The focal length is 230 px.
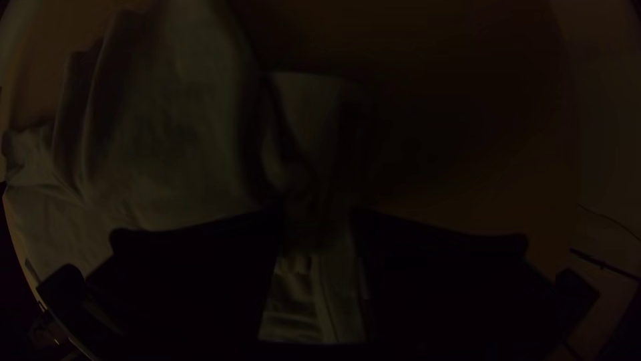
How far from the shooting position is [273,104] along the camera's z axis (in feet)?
0.31

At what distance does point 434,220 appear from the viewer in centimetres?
12.2

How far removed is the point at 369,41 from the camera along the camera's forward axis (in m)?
0.12

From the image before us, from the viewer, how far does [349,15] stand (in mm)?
113

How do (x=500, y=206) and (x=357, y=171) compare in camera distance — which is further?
(x=500, y=206)

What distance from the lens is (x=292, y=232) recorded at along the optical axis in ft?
0.32

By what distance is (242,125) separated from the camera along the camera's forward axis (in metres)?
0.10

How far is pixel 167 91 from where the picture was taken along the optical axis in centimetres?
10.2

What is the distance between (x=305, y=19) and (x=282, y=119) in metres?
0.06

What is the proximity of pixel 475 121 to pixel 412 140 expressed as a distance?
0.158ft

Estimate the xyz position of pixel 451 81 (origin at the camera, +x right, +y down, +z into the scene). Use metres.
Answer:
(0.080, -0.043, 0.118)

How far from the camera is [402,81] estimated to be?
4.60 inches

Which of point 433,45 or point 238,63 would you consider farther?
point 433,45

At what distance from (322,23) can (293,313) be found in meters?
0.16

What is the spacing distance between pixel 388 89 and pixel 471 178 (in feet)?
0.25

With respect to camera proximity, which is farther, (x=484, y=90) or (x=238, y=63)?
(x=484, y=90)

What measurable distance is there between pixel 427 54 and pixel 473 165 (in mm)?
74

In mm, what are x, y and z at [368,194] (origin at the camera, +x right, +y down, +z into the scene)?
(22, 19, 99)

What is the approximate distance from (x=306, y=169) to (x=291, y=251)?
0.127ft

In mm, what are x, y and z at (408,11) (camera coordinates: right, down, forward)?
(55, -87, 114)

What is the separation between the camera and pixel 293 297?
98 mm
